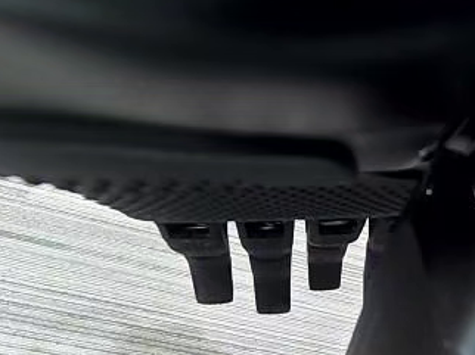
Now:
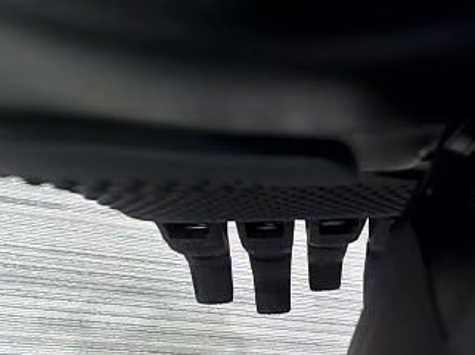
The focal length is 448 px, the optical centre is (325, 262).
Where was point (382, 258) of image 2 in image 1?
on the gripper
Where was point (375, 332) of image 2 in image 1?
on the gripper
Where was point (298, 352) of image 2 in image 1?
out of view
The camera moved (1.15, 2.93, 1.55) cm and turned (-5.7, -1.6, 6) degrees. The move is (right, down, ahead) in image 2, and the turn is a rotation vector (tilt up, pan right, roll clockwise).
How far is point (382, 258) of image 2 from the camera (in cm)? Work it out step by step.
In image 1: it moves with the camera, so can't triangulate
Depth by eye ≈ 9.3 cm
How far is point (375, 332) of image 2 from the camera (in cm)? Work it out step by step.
In image 1: it moves with the camera, so can't triangulate
Depth by eye ≈ 9.3 cm
